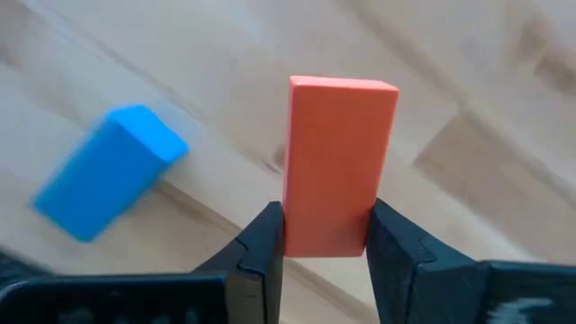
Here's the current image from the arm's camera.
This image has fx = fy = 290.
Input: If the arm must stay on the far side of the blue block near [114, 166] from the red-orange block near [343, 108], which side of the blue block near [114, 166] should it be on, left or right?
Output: left
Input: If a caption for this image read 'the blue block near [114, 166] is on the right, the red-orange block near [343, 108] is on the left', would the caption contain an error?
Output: yes
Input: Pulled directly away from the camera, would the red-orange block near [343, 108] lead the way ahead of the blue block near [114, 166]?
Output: no
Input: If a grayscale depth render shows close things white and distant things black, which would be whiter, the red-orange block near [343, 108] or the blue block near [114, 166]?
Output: the red-orange block
